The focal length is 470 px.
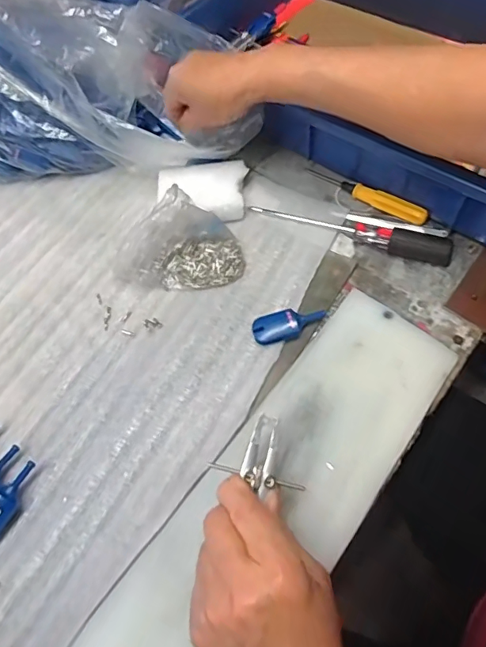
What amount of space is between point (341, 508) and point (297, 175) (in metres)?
0.297

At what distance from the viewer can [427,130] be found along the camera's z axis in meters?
0.288

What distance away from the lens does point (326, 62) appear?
0.956 ft

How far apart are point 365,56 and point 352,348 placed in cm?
20.6

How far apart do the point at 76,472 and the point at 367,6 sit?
62.2 cm

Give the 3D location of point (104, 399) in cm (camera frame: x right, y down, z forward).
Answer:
(-10.6, 5.6, 36.7)

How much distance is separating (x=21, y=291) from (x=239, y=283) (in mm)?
194

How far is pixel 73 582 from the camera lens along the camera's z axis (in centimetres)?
31.5

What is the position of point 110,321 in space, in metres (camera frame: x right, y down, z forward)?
(-0.111, -0.004, 0.394)

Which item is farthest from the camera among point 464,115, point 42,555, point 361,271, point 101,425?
point 361,271

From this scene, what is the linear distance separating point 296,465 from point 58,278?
0.838 feet

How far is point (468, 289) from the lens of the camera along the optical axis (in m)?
0.386

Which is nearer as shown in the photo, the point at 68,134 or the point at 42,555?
the point at 42,555

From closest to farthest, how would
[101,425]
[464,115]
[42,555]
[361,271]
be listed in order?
[464,115], [42,555], [101,425], [361,271]

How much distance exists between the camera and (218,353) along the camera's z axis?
37.6 centimetres

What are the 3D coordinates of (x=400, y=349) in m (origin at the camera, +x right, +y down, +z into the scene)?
(0.118, 0.017, 0.362)

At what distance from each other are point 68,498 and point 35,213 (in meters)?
0.279

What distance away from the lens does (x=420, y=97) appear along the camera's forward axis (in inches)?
10.82

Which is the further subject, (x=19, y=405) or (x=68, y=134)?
(x=68, y=134)

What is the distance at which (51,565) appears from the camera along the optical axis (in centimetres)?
32.3

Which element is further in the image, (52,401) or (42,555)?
(52,401)

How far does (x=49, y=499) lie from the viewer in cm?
33.9

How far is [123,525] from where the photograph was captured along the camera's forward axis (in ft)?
1.073
